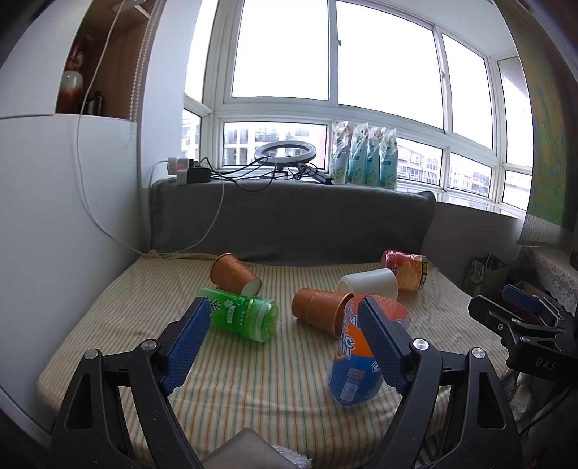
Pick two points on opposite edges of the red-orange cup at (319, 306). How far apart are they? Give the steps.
Actual span ≈ 5.5 cm
Edge pixels: (313, 325), (325, 290)
Apparent span = √((325 - 313)² + (325 - 290)²) = 37 px
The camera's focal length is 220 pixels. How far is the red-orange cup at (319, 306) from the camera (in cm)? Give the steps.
Depth = focal length × actual span / apparent span = 220 × 5.5 / 37 = 32.7 cm
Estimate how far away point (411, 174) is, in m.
1.29
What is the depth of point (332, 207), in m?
0.55
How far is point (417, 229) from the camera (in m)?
0.57
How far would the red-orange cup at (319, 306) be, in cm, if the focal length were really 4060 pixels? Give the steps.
Depth = focal length × actual span / apparent span = 4060 × 5.5 / 37 = 603.5 cm
